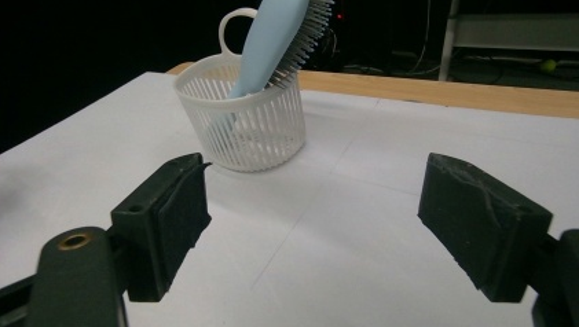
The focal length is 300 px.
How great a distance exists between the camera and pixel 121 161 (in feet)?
1.28

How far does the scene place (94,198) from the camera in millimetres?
339

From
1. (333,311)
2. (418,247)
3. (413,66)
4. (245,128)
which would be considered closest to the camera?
(333,311)

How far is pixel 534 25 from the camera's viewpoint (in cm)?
126.4

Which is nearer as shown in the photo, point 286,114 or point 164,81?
point 286,114

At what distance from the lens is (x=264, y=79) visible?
245 millimetres

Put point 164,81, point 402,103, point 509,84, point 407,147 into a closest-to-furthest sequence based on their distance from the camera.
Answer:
point 407,147 → point 402,103 → point 164,81 → point 509,84

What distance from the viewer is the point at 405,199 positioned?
259 mm

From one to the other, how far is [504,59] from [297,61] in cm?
207.9

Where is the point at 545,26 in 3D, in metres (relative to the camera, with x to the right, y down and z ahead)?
(1.075, -0.576, 1.248)

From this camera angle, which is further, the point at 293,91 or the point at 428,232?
the point at 293,91

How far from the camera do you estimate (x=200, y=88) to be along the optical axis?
356 mm

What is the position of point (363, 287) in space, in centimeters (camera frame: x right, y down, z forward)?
(5.2, 8.7, 20.8)

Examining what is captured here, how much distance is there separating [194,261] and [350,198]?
145 mm

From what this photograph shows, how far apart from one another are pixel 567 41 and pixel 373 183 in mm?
1548

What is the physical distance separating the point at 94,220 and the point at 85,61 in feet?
3.46

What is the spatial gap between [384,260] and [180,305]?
0.15 metres

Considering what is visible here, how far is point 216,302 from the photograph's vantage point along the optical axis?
8.60 inches

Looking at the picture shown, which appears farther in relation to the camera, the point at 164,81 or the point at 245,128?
the point at 164,81

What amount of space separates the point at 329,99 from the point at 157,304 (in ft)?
1.02

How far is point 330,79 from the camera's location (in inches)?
19.68

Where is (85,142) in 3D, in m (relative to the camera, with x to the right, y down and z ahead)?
(-0.308, -0.032, 0.450)

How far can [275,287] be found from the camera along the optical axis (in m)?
0.22
